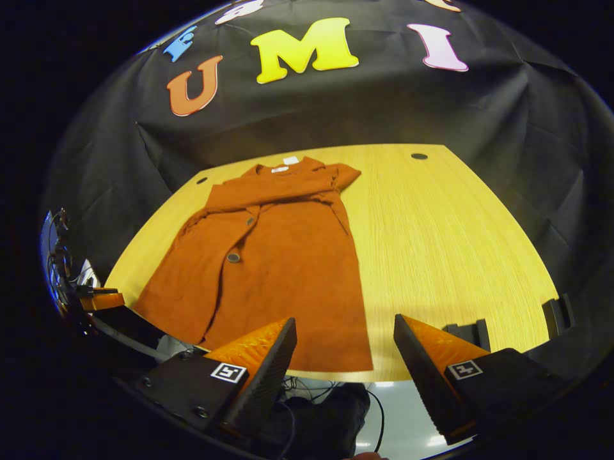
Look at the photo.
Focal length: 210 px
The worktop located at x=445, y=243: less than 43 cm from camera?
yes
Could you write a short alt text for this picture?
A rust-coloured coat lies on a pale wooden table between two gripper fingers, with colourful letters on a black cloth behind it.
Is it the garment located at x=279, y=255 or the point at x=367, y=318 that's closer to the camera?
point at x=367, y=318
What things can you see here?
I can see a rust-coloured buttoned coat, a light wooden table, a black cloth backdrop, colourful letters, two gripper fingers with orange parts, and some cables.
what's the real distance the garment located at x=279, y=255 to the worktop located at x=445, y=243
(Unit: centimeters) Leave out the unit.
27.2
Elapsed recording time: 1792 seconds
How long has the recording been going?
The recording has been going for 1792 seconds.
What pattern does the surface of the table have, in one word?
Woodgrain
